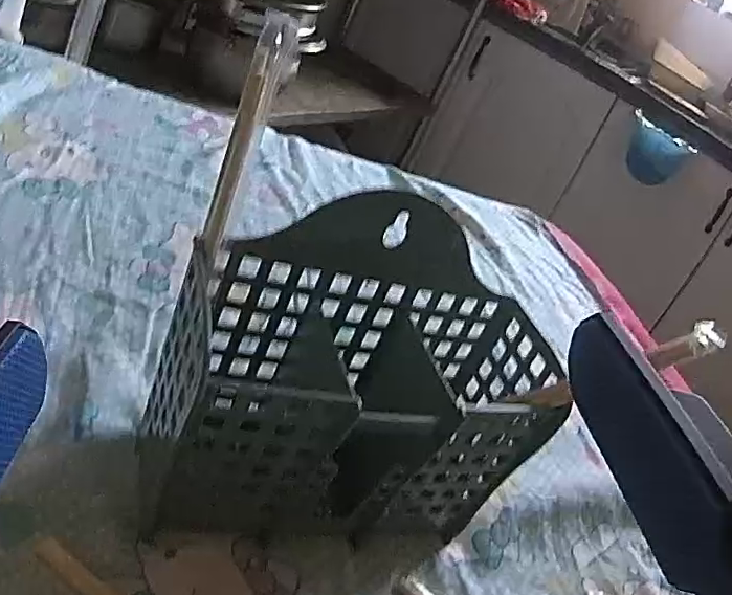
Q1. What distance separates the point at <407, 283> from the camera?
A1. The camera is separated from the point at <407, 283> by 31.0 cm.

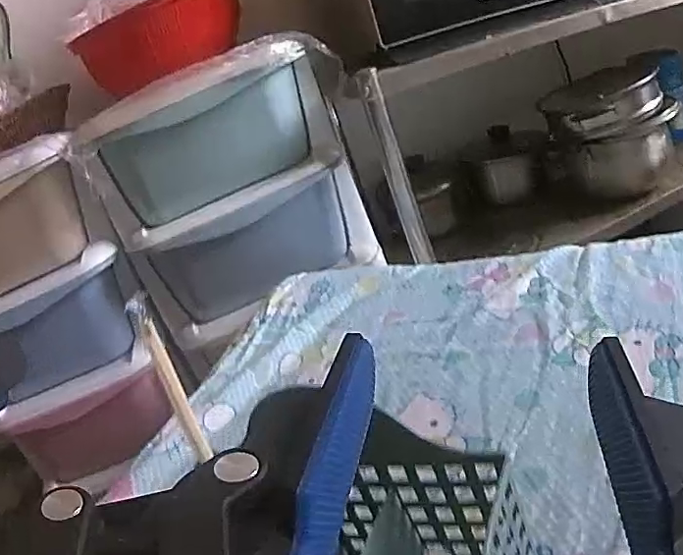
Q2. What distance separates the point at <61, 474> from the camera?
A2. The camera is separated from the point at <61, 474> by 91.3 cm.

